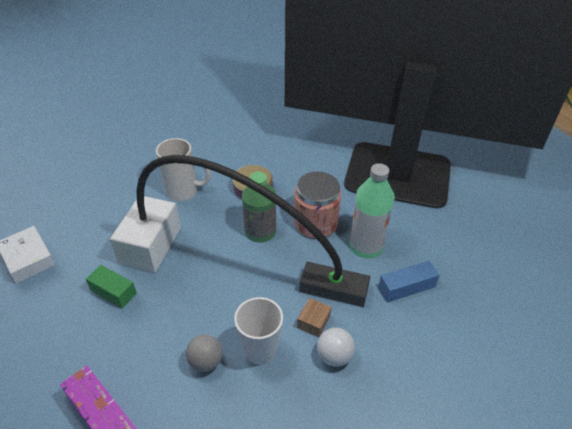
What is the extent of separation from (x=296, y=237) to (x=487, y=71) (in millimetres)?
466

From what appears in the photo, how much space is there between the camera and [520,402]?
840 millimetres

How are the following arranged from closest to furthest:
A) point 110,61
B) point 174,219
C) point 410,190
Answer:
point 174,219, point 410,190, point 110,61

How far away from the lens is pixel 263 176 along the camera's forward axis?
0.98 metres

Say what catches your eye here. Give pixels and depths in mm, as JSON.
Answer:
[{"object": "bottle", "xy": [372, 214], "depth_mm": 947}, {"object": "monitor", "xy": [430, 76], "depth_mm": 981}, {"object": "block", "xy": [408, 281], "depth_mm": 954}, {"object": "ball", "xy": [336, 347], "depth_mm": 841}]

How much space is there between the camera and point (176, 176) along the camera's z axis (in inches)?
42.81

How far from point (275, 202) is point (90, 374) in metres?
0.39

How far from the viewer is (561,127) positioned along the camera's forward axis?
4.300ft

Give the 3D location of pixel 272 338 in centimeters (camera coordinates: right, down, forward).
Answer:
(-2.0, 18.7, 81.8)

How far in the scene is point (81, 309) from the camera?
0.95m

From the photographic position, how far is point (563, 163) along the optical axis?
1.23 metres

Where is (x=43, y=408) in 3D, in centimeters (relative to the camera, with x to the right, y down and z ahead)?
(-36.9, 29.6, 82.7)

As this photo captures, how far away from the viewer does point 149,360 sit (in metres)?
0.89

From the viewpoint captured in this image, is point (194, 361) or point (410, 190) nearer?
point (194, 361)

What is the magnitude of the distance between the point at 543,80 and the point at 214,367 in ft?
2.46

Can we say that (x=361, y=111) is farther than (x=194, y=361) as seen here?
Yes

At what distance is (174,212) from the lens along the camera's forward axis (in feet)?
3.40

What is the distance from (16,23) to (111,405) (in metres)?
1.35
